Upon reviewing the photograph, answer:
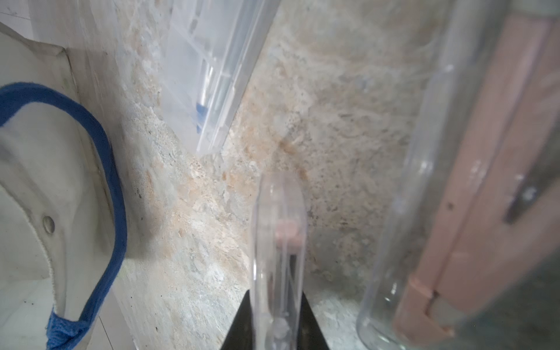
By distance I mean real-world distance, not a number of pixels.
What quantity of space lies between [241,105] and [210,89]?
0.073ft

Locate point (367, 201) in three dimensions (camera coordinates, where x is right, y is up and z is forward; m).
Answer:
(0.035, -0.007, 0.073)

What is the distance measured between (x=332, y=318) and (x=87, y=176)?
12.05 inches

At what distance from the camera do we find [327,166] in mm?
79

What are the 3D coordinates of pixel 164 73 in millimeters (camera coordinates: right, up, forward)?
(-75, 70, 135)

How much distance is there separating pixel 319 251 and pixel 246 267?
0.206ft

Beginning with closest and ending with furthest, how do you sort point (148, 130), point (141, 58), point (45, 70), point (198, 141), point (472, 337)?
point (472, 337) → point (198, 141) → point (141, 58) → point (148, 130) → point (45, 70)

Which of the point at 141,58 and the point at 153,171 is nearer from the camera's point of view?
the point at 141,58

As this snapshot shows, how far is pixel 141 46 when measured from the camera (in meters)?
0.147

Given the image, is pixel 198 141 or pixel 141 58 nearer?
pixel 198 141

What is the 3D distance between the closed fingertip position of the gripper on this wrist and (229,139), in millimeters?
79

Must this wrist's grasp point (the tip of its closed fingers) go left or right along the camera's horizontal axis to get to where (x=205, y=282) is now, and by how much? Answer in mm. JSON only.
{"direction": "left", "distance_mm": 63}

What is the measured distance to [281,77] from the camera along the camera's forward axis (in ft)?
0.268

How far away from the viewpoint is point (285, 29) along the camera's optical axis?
75 millimetres

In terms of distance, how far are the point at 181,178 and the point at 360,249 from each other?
138mm

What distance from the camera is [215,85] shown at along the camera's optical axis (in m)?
0.103

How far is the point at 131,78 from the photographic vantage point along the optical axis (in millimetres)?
171

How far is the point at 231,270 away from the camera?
14.8cm

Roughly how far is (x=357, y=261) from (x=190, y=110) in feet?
0.399

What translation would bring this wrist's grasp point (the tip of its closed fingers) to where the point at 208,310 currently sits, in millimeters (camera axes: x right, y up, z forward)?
(-65, -67, 98)

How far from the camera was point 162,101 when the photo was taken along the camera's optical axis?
147 millimetres

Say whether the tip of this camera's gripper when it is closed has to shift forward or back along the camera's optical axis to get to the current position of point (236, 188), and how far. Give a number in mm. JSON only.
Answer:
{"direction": "forward", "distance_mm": 24}

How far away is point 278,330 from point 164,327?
356 millimetres

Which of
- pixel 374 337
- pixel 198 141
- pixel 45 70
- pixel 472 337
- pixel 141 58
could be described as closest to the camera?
pixel 472 337

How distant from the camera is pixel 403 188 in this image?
0.064 m

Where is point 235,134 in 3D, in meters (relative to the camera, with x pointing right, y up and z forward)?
(-0.021, 0.024, 0.107)

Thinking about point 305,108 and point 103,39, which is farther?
point 103,39
